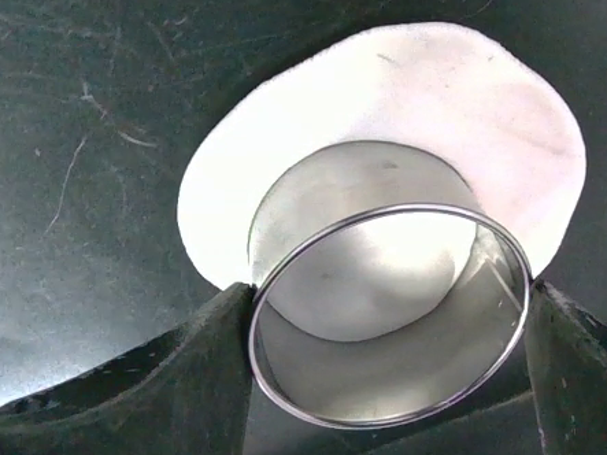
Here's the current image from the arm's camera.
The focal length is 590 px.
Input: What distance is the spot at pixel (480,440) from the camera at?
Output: The distance from the camera to the spot at pixel (480,440) is 21.4cm.
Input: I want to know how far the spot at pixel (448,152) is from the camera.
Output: Along the camera's viewing axis, the spot at pixel (448,152) is 14.8cm out.
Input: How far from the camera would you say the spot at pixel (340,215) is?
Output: The camera sees the spot at pixel (340,215) at a depth of 12.6cm.
